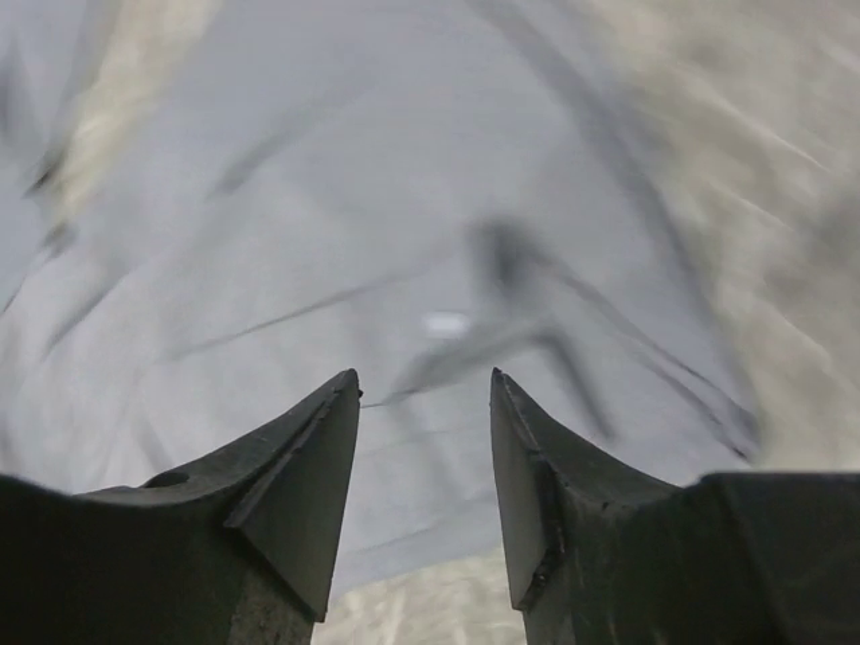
**How far should the hand move laterally to line up with the grey cloth at pixel (386,188) in inches? Number only. Count right as positive.**
-0.9

**Estimate how much forward motion is left before the fingertips come level with the grey cloth at pixel (386,188). Answer in inches. Number only.**
5.4

